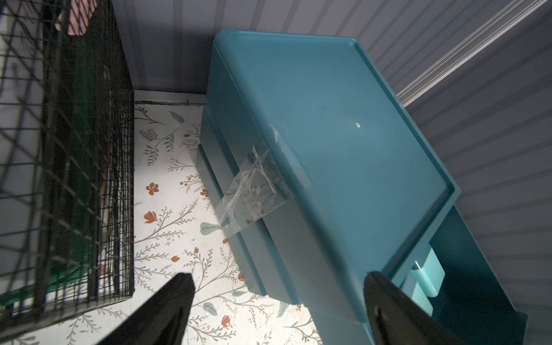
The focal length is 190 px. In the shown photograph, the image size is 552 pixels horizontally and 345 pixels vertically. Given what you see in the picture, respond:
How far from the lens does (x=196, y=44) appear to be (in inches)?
12.51

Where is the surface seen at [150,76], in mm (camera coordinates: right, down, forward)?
(-219, -158, 340)

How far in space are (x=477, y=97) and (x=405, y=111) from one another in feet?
1.674

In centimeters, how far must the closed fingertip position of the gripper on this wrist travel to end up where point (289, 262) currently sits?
6.1

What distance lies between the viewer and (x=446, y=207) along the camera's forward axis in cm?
17.4

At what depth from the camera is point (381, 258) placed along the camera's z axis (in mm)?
123

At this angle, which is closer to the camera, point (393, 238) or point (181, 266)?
point (393, 238)

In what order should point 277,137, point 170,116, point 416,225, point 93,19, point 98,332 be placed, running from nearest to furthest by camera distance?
point 277,137 < point 416,225 < point 93,19 < point 98,332 < point 170,116

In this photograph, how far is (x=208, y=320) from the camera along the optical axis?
254 mm

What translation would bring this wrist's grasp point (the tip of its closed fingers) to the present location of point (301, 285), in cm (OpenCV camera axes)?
(2.0, 3.1, 5.3)

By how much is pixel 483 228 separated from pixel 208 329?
72.0 cm

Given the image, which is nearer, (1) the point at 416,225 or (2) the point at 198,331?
(1) the point at 416,225

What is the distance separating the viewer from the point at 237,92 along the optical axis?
0.461 ft

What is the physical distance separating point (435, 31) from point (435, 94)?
0.663 ft

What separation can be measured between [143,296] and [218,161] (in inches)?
7.31

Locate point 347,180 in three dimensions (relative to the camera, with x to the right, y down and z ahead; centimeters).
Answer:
(5.2, 0.6, 13.8)

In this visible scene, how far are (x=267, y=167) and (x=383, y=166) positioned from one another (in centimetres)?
10.0

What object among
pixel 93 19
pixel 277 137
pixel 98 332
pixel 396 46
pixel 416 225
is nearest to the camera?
pixel 277 137

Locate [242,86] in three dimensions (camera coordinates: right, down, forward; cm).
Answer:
(-2.3, -5.7, 13.7)

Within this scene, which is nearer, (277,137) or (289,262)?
(277,137)

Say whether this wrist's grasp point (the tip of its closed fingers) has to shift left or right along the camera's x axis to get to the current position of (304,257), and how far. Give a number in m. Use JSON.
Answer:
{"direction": "right", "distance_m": 0.020}

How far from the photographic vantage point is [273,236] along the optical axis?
0.162 metres

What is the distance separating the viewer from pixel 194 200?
0.303m

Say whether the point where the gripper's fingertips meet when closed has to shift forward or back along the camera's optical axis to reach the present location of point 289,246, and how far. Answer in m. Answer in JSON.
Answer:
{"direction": "forward", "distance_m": 0.051}

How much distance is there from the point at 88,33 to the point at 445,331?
30.4cm

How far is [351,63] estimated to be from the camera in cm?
20.9

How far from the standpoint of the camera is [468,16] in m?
0.434
